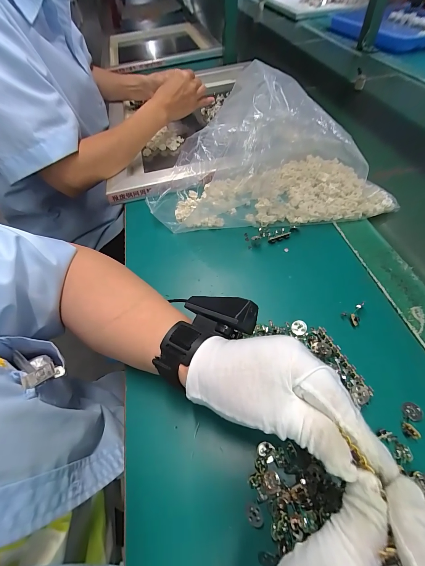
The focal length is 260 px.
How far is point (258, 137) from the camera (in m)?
0.29
